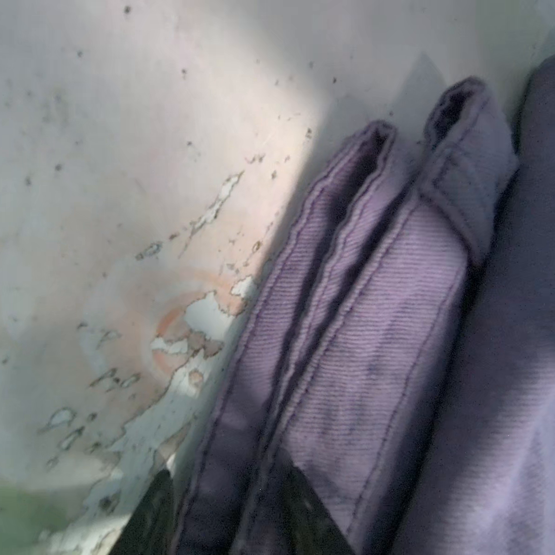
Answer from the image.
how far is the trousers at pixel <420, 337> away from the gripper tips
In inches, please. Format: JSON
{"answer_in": 2.8}
